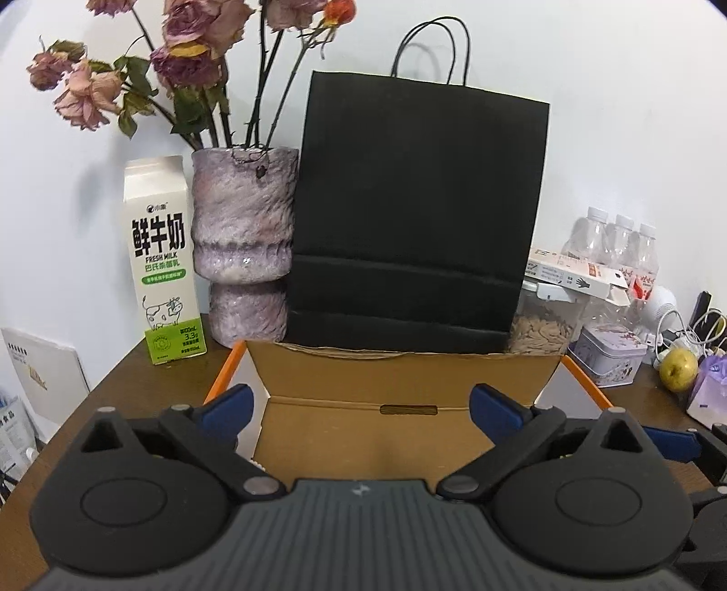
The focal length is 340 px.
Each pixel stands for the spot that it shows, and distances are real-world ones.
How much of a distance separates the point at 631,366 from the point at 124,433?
53.9cm

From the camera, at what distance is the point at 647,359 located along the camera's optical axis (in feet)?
1.404

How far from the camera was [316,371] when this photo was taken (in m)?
0.306

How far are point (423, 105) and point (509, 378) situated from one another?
11.31 inches

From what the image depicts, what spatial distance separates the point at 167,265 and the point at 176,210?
5.9cm

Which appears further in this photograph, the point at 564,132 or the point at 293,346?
the point at 564,132

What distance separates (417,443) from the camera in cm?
28.7

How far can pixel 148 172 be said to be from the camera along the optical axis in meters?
0.289

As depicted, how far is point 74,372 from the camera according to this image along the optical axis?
1.914ft

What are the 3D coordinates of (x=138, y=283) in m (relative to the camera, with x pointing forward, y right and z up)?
(0.305, -0.239, 0.021)

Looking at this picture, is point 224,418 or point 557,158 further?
point 557,158

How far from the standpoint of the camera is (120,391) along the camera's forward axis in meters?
0.293

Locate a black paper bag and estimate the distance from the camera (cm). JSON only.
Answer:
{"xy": [418, 218], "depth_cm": 33.3}

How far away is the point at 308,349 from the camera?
0.299m

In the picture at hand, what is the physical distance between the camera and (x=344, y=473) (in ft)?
0.817

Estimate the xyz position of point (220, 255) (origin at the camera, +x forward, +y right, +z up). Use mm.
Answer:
(336, -150, 50)

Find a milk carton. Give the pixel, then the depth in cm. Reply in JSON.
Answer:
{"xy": [161, 259], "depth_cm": 31.2}

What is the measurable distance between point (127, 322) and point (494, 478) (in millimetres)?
658

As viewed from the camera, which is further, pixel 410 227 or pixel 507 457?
pixel 410 227

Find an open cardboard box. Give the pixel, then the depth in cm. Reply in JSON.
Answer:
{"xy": [400, 373], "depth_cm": 31.0}
